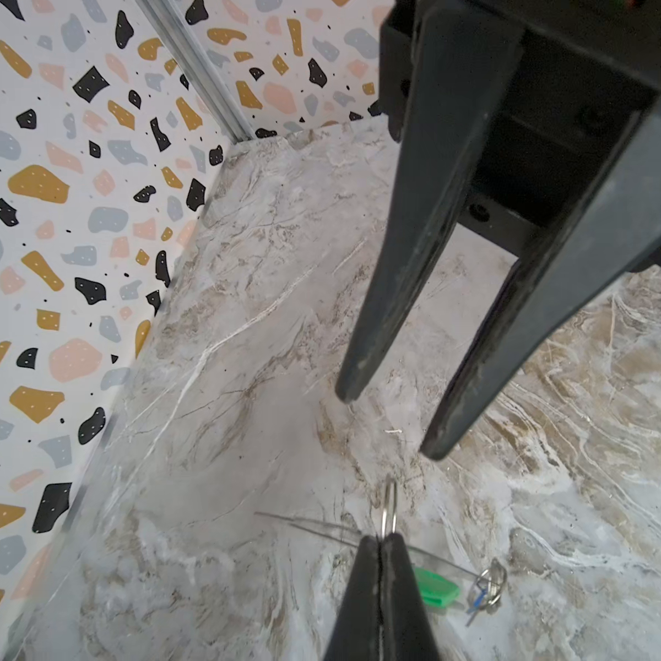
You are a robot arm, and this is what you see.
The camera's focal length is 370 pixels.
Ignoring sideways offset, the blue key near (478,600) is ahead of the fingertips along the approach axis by 12.2cm.
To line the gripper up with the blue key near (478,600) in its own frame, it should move 8.5cm to the right and 22.0cm down.
